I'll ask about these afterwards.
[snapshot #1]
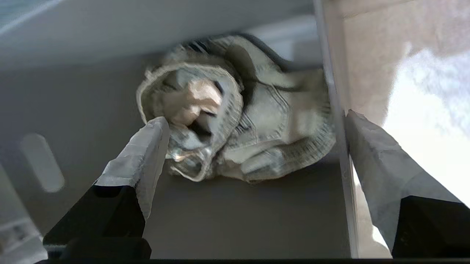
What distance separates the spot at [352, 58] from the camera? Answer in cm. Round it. 34 cm.
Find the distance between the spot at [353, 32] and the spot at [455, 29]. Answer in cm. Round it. 11 cm.
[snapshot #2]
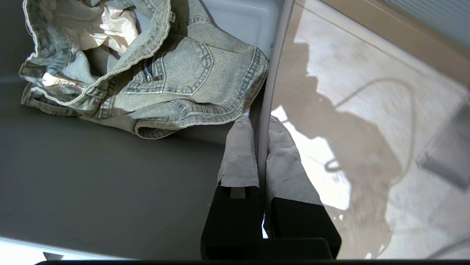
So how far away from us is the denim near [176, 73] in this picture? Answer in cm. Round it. 26 cm.
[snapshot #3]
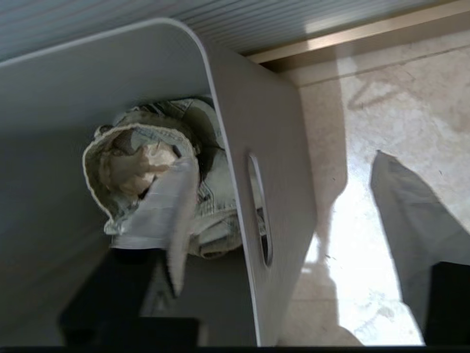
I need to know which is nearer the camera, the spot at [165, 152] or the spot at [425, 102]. The spot at [425, 102].
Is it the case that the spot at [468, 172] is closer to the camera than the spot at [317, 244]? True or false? True.
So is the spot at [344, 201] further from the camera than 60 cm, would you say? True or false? False.
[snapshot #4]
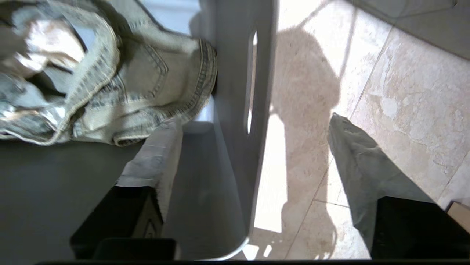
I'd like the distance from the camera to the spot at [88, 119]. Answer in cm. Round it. 32 cm.
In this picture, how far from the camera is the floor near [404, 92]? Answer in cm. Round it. 50 cm.
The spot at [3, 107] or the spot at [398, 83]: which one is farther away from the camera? The spot at [398, 83].
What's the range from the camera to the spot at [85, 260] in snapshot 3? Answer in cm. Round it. 49 cm.
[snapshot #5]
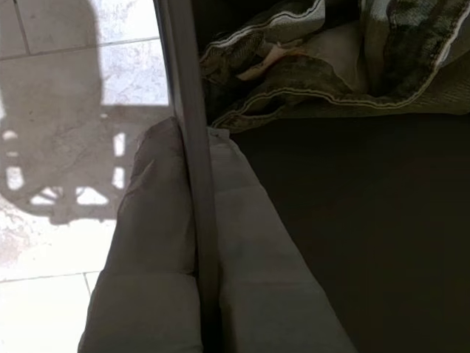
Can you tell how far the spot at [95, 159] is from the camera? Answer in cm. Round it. 60 cm.
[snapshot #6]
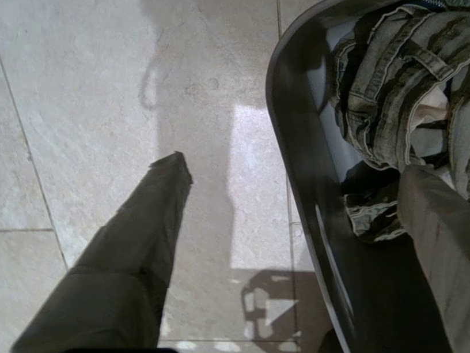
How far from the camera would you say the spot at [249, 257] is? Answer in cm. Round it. 53 cm.
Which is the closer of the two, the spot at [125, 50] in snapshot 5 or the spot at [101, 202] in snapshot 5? The spot at [125, 50] in snapshot 5.
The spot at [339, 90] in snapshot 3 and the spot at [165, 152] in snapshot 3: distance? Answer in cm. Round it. 28 cm.
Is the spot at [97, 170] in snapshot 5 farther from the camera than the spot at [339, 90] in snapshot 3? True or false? True.
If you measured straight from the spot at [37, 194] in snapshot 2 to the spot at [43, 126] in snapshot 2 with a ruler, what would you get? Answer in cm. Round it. 11 cm.
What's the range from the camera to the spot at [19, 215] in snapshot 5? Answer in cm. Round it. 62 cm.
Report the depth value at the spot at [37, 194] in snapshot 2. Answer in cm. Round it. 16 cm.
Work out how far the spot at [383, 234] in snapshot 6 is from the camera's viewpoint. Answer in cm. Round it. 39 cm.
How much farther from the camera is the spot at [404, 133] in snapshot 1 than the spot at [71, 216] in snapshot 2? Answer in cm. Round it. 19 cm.
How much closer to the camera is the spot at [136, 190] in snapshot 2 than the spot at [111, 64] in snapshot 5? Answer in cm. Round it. 35 cm.
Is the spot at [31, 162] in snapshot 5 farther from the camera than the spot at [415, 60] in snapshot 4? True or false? True.
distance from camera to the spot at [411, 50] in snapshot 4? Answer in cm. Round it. 47 cm.
